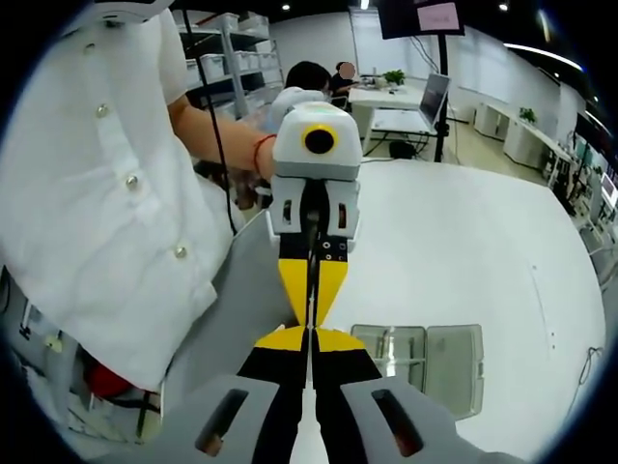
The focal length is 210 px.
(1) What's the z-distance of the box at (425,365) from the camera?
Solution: Roughly 0.212 metres from the viewpoint.
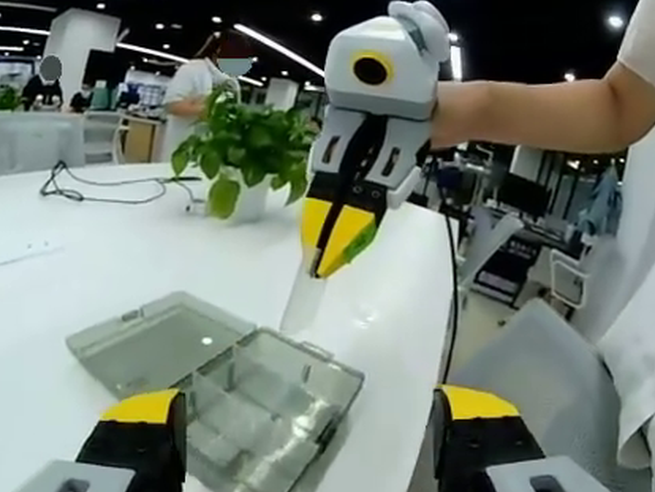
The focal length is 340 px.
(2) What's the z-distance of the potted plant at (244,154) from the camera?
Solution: Roughly 0.671 metres from the viewpoint.
